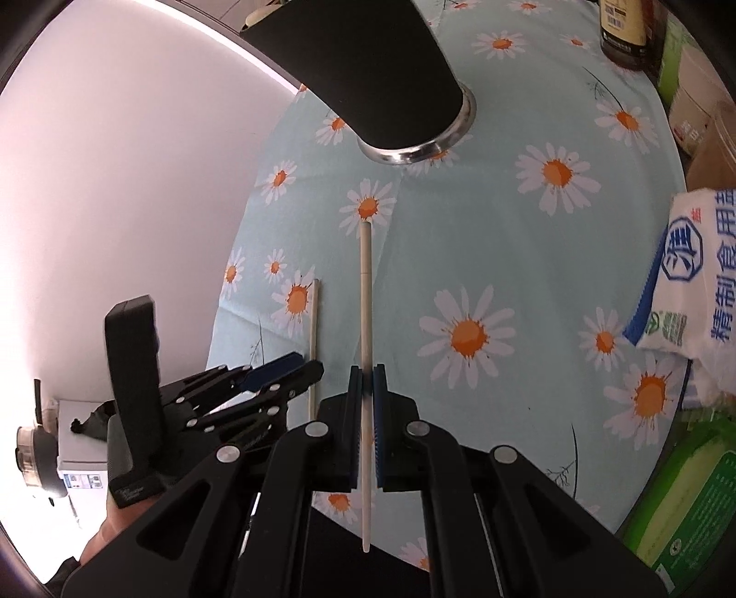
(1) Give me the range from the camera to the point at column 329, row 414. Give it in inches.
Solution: 3.5
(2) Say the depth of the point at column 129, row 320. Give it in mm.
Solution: 96
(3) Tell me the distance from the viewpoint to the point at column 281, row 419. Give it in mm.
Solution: 154
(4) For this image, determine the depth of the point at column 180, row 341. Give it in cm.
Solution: 127.9
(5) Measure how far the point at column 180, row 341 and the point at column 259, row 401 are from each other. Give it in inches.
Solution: 57.4
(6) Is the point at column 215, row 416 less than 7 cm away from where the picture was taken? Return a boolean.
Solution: False
